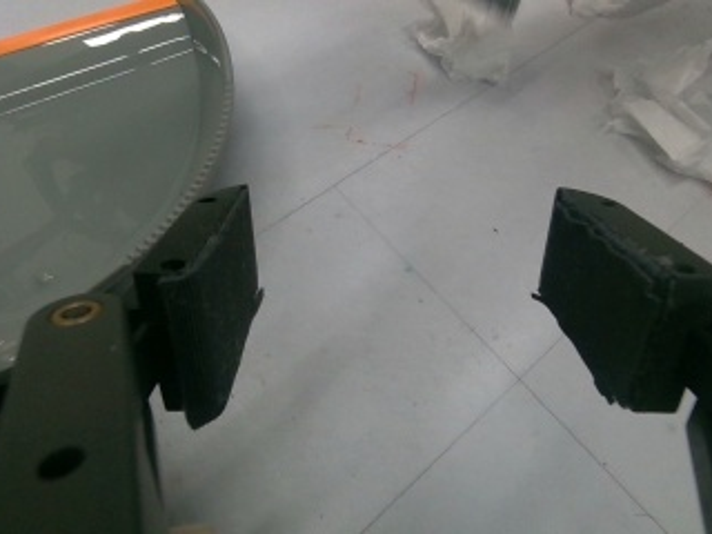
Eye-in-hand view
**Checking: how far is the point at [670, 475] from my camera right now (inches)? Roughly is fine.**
5 inches.

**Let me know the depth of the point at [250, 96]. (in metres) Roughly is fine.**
0.20 metres.

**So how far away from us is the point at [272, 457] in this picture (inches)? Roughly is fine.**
5 inches.

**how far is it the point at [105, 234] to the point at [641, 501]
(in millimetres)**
186 millimetres.

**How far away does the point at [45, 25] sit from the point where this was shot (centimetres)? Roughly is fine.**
21 centimetres.

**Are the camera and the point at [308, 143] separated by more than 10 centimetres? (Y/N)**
Y.

